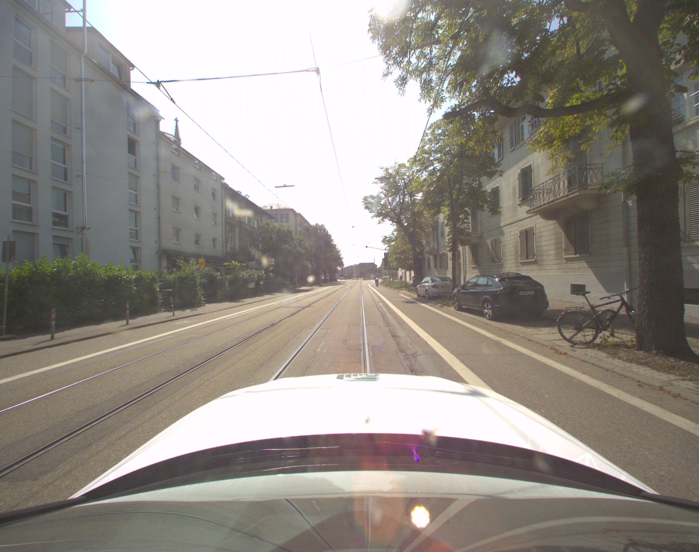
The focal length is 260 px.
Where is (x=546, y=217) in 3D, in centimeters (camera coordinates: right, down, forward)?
(891, -262, 1214)

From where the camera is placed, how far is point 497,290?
8.31m

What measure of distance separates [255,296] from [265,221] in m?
25.0

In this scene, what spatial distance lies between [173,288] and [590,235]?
2127cm

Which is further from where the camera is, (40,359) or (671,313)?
(40,359)

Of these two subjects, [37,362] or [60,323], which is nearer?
[37,362]

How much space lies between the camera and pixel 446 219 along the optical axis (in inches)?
559

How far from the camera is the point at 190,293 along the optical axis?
656 inches

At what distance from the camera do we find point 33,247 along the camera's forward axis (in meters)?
13.6

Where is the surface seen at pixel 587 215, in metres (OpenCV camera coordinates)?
(9.44, -2.36, 10.60)

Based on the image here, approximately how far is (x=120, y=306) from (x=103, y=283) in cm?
128

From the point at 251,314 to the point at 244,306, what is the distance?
6.16 meters

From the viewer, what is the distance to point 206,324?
934 centimetres

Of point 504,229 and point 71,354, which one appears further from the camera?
point 504,229

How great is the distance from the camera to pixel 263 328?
808 centimetres

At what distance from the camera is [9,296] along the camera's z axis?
7.91m

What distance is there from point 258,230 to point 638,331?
148 feet

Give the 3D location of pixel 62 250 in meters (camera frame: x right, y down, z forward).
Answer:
(-16.80, -1.37, 15.07)

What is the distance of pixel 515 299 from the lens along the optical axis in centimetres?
798

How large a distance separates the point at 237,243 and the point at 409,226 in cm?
2468

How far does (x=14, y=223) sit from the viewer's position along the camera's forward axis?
41.5ft

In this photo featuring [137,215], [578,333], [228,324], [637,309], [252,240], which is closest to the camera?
[637,309]

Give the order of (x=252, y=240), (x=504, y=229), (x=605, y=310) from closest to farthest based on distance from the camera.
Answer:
1. (x=605, y=310)
2. (x=504, y=229)
3. (x=252, y=240)
